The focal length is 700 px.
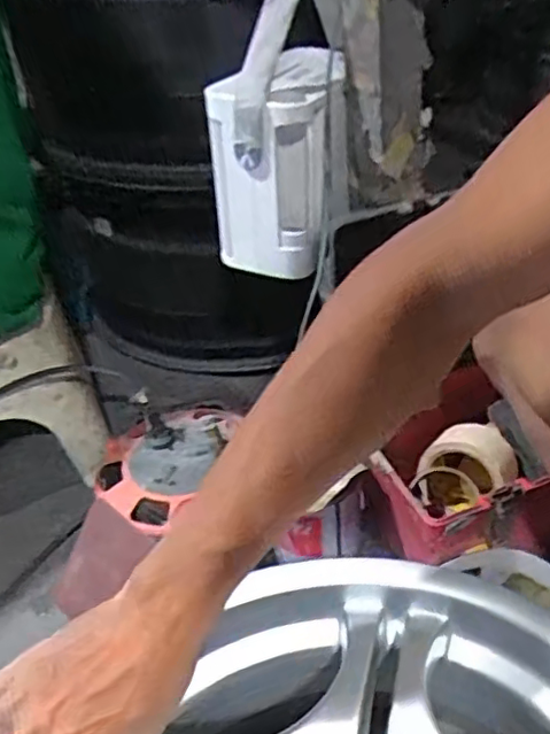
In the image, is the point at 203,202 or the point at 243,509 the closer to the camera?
the point at 243,509

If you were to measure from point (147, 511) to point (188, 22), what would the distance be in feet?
1.683

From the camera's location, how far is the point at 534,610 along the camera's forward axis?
0.472 metres

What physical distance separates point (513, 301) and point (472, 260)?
1.26 inches

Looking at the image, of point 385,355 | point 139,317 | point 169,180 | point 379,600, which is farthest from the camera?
point 139,317

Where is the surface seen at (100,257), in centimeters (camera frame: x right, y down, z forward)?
(-21.4, -13.0, 94.3)

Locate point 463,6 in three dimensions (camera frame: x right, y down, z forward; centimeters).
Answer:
(21.5, -39.7, 83.4)

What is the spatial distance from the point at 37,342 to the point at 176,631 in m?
0.490

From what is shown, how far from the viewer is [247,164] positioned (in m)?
0.640

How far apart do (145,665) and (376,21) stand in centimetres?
54.6

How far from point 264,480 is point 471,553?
1.240ft

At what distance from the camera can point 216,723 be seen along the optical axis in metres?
0.552

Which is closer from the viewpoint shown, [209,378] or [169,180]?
[169,180]

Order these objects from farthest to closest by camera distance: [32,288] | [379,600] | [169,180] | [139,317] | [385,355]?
[139,317], [169,180], [32,288], [379,600], [385,355]

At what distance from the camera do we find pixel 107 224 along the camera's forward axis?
0.978 metres

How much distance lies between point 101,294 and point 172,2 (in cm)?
36.2

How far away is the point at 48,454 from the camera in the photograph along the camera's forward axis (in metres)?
0.886

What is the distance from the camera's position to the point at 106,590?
2.364 ft

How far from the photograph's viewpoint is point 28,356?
78.8 cm

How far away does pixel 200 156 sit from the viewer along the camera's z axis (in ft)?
2.808

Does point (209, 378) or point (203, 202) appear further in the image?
point (209, 378)

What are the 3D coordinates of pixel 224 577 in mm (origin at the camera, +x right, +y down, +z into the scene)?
(-29, 119, 386)

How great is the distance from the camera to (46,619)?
29.64 inches
